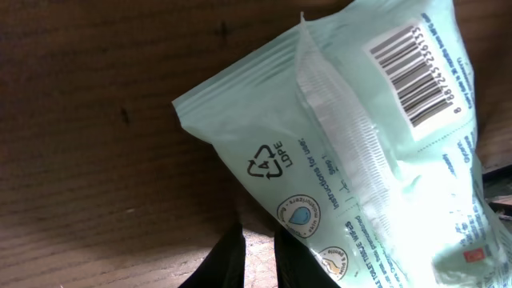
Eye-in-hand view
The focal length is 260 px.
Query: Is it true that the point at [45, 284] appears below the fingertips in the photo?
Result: Yes
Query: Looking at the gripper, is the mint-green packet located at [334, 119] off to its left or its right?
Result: Right!
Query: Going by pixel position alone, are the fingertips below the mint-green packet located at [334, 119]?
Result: Yes
